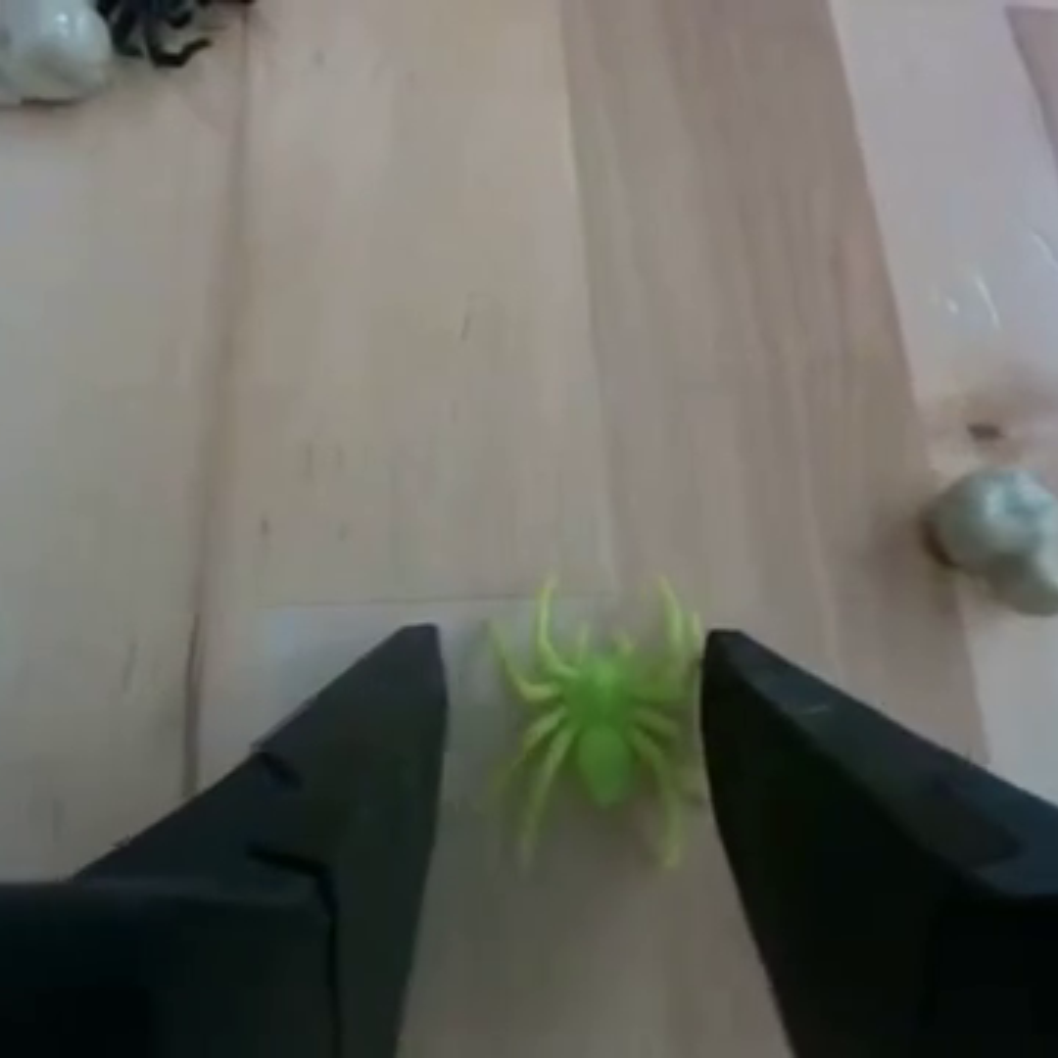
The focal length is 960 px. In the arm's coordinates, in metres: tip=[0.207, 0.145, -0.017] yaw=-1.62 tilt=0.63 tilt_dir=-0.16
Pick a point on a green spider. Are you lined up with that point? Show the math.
Green spider: pixel (606, 700)
Going straight down, the gripper lands at: (586, 689)
Gap right in the picture ≈ 0.002 m
Gap up in the picture ≈ -0.002 m
Picture right, in the arm's axes = (cos(yaw), sin(yaw)) = (cos(-1.62), sin(-1.62)) = (-0.049, -0.999)
Picture up, in the arm's axes = (-sin(yaw), cos(yaw)) = (0.999, -0.049)
Move = gap right · picture right + gap up · picture up = 0.002 · (-0.049, -0.999) + (-0.002) · (0.999, -0.049) = (-0.002, -0.002) m
New position = tip + move = (0.207, 0.145) + (-0.002, -0.002) = (0.205, 0.143) m
Distance to move = √((-0.002)² + (-0.002)²) = 0.003 m
Lined up (within 0.02 m)? 0.003 < 0.02, so yes
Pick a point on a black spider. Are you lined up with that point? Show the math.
Black spider: pixel (142, 45)
Going straight down, the gripper lands at: (586, 689)
Gap right in the picture ≈ -0.058 m
Gap up in the picture ≈ 0.083 m
Picture right, in the arm's axes = (cos(yaw), sin(yaw)) = (cos(-1.62), sin(-1.62)) = (-0.049, -0.999)
Picture up, in the arm's axes = (-sin(yaw), cos(yaw)) = (0.999, -0.049)
Move = gap right · picture right + gap up · picture up = -0.058 · (-0.049, -0.999) + 0.083 · (0.999, -0.049) = (0.086, 0.054) m
New position = tip + move = (0.207, 0.145) + (0.086, 0.054) = (0.293, 0.199) m
Distance to move = √(0.086² + 0.054²) = 0.102 m
Lined up (within 0.02 m)? 0.102 ≥ 0.02, so no
